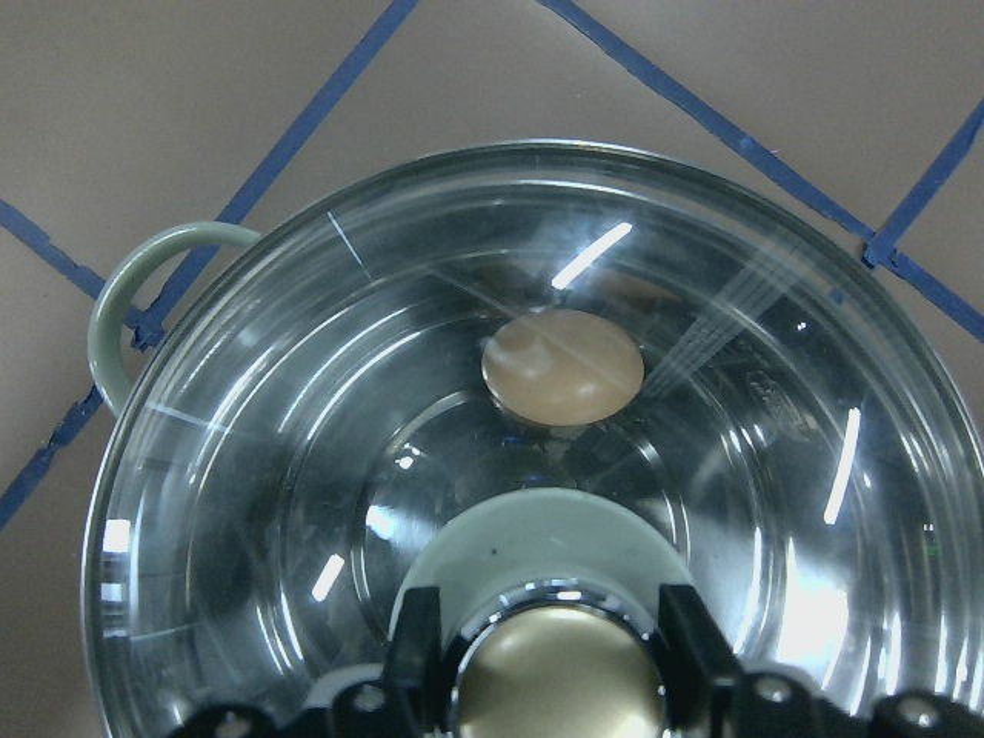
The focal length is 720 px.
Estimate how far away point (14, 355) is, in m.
0.332
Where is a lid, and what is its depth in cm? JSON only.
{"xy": [329, 408], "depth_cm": 25.6}
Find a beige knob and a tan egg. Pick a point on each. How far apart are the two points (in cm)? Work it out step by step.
Beige knob: at (558, 672), depth ≈ 13.2 cm
Tan egg: at (561, 368), depth ≈ 26.2 cm
Offset across the image ≈ 5.8 cm
Depth offset = 26.2 - 13.2 = 13.0 cm
Straight-line distance = sqrt(offset across the image^2 + depth offset^2) = sqrt(5.8^2 + 13.0^2) = 14.2 cm
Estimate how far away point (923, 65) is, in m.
0.332
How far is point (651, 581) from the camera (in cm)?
15.3
